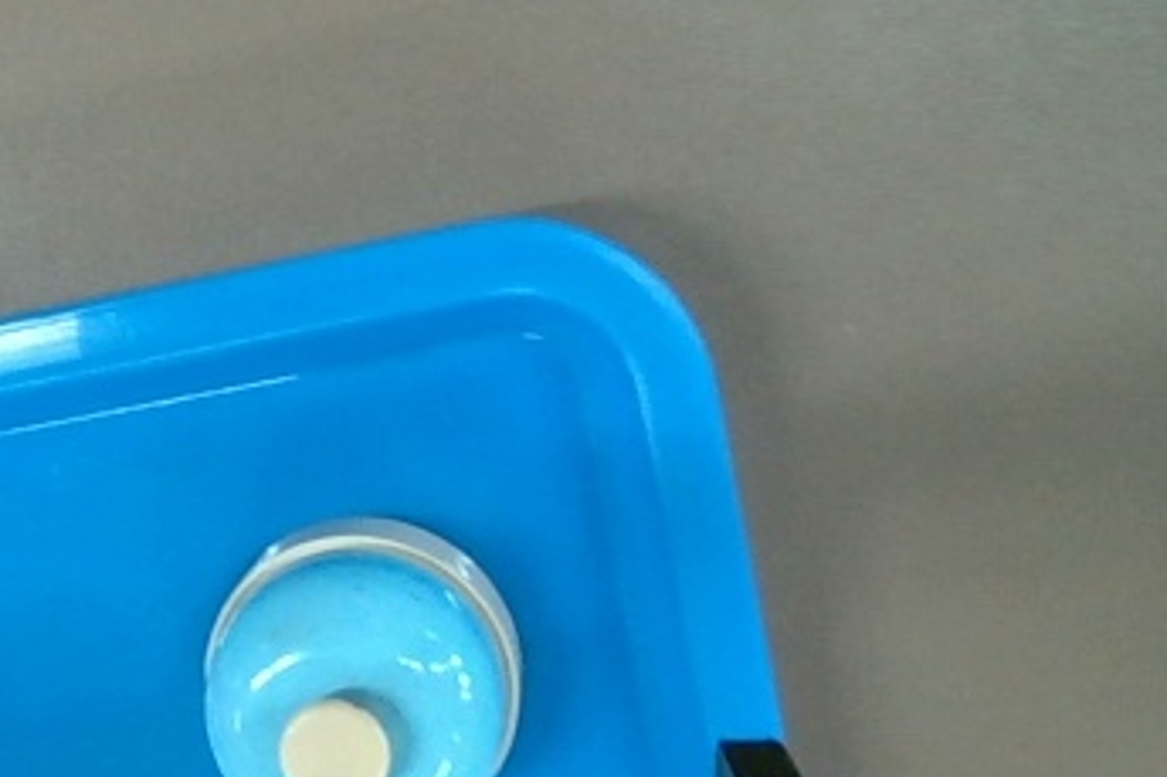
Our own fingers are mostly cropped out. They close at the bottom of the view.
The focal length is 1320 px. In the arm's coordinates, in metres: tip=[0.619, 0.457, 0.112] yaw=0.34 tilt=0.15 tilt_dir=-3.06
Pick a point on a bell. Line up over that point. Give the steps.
Bell: at (357, 687)
Spot straight below the gripper: (423, 564)
Offset right in the picture ≈ -0.010 m
Offset up in the picture ≈ -0.019 m
Picture right, in the arm's axes = (cos(yaw), sin(yaw)) = (cos(0.34), sin(0.34)) = (0.943, 0.333)
Picture up, in the arm's axes = (-sin(yaw), cos(yaw)) = (-0.333, 0.943)
Move = offset right · picture right + offset up · picture up = -0.010 · (0.943, 0.333) + (-0.019) · (-0.333, 0.943) = (-0.003, -0.021) m
Goal = tip + move = (0.619, 0.457) + (-0.003, -0.021) = (0.616, 0.436) m
Distance to move = √((-0.003)² + (-0.021)²) = 0.021 m
Lined up before moving (within 0.02 m)? 0.021 ≥ 0.02, so no
